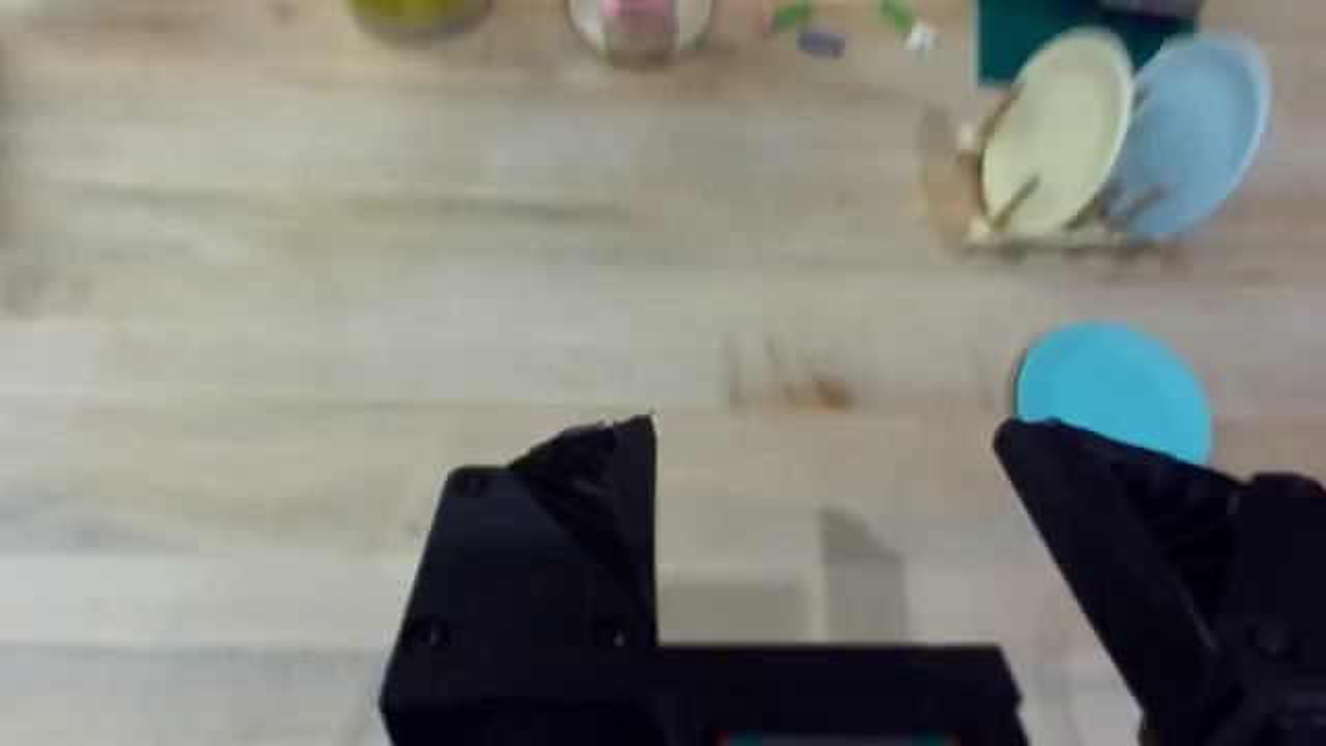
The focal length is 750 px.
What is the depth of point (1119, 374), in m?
0.455
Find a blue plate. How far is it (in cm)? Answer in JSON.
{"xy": [1107, 382], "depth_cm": 45.4}
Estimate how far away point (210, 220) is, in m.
0.471
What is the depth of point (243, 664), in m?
0.392
